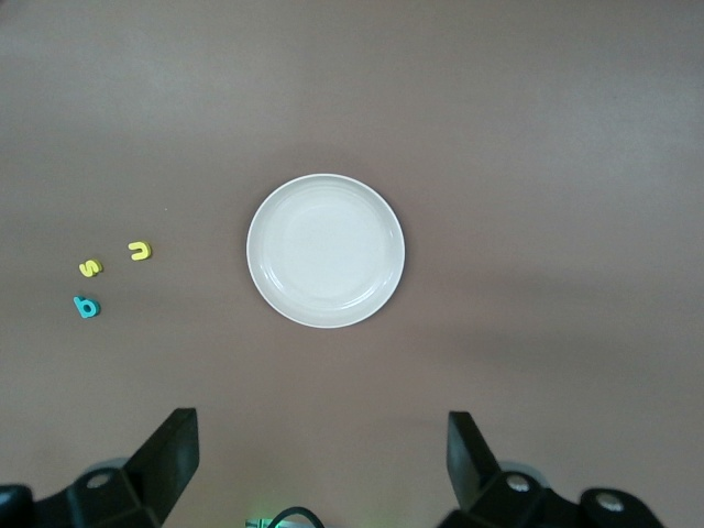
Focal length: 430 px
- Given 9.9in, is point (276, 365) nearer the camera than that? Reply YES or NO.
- NO
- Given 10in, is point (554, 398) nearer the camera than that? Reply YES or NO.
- NO
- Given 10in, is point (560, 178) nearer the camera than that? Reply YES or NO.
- NO
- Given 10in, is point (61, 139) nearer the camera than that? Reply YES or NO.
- NO
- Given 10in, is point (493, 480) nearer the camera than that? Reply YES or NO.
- YES
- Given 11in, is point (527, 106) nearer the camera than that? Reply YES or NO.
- NO
